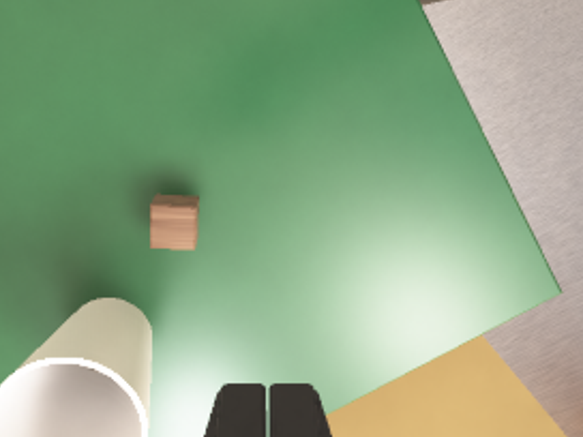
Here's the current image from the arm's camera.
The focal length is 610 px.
point x=322, y=341 vs the block at pixel x=174, y=221 closest: the block at pixel x=174, y=221
nearest to cam (the cup at pixel x=78, y=405|point x=95, y=345): point x=95, y=345
point x=118, y=161 distance to camera: 35.7 cm
point x=196, y=341 z-depth: 39.2 cm
distance from camera to point x=286, y=339: 39.7 cm
nearer the camera, point x=299, y=65 or point x=496, y=431: point x=299, y=65
